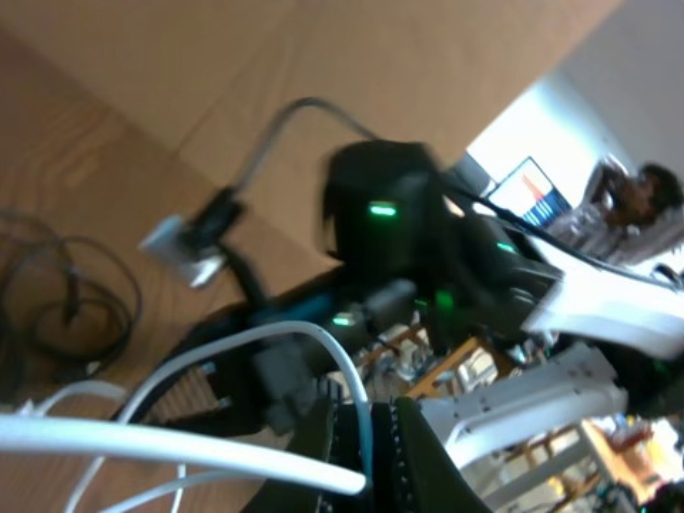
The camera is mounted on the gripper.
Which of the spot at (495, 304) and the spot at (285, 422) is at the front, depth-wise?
The spot at (285, 422) sits closer.

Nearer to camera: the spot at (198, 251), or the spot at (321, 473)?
It looks like the spot at (321, 473) is nearer.

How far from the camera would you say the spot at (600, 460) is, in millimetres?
I'd estimate 1372 mm.

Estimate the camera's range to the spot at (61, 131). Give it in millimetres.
676 mm from the camera.

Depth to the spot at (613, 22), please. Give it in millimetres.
Roughly 3027 mm.

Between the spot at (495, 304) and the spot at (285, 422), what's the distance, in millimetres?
Around 140 mm.

